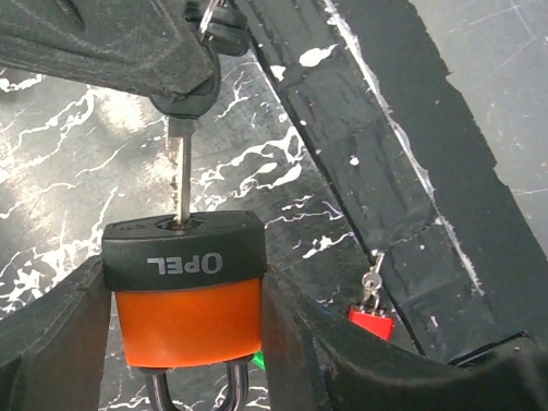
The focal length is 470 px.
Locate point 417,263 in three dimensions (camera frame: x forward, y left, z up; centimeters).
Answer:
(41.3, -11.6, -4.8)

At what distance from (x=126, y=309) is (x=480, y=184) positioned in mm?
348

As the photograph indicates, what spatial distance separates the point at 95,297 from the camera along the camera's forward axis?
11.2 centimetres

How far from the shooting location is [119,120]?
389mm

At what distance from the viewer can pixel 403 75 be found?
15.55 inches

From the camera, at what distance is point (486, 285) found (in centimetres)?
41.5

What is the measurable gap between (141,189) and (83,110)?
8.4 centimetres

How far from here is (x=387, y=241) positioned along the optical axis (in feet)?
1.344

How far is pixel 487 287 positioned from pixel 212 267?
34.8 cm

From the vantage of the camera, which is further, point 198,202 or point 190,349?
point 198,202

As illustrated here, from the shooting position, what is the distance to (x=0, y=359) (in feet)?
0.214

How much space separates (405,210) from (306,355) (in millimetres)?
341

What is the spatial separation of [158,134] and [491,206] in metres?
0.276

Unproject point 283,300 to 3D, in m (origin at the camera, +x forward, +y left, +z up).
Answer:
(0.109, -0.002, -0.022)

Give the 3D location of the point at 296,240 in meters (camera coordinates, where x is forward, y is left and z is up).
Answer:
(0.405, -0.017, -0.029)

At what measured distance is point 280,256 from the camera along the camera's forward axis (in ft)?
1.333

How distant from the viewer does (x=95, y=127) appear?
388mm

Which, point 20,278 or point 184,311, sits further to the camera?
point 20,278

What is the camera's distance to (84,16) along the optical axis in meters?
0.114

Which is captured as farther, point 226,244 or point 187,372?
point 187,372

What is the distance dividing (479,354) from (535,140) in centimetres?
17.9
